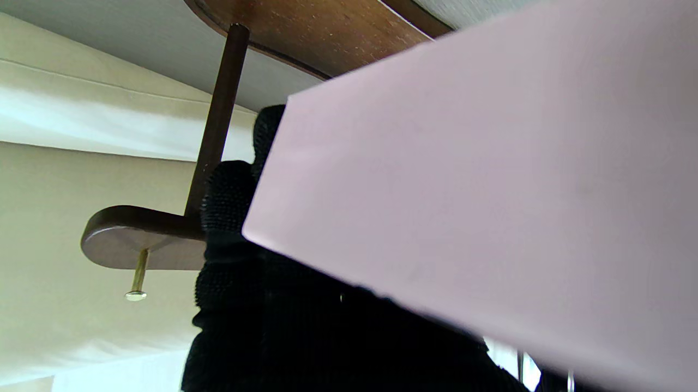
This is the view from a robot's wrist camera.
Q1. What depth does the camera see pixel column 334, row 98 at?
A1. around 85 mm

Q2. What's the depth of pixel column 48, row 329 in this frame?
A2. around 266 mm

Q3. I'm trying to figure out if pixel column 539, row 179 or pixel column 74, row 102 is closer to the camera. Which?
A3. pixel column 539, row 179

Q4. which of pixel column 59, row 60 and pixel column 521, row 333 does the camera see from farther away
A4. pixel column 59, row 60

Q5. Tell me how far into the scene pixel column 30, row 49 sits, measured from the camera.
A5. around 283 mm

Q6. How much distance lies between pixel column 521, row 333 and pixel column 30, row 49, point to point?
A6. around 448 mm

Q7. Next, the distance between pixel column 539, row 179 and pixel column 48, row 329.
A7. around 399 mm

